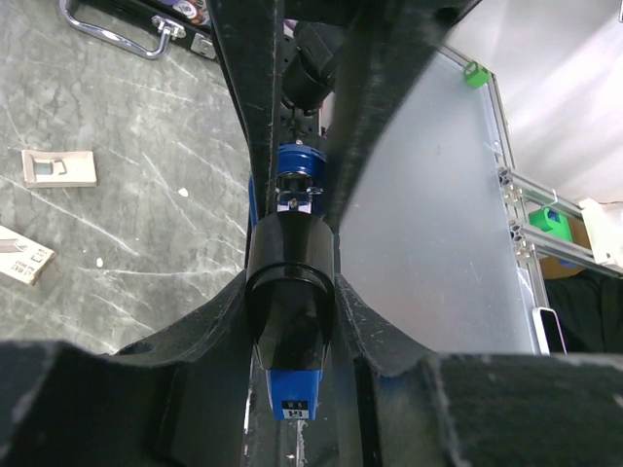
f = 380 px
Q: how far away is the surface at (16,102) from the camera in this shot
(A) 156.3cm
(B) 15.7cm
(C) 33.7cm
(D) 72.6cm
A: (C)
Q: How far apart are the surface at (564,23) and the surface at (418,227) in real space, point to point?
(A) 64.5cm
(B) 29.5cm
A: (A)
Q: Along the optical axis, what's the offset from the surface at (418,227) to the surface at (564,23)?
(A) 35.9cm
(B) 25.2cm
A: (B)
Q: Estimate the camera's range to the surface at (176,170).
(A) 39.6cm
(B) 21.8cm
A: (A)
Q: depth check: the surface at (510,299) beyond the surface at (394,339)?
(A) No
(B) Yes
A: (B)
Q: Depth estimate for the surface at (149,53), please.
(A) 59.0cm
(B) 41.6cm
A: (B)
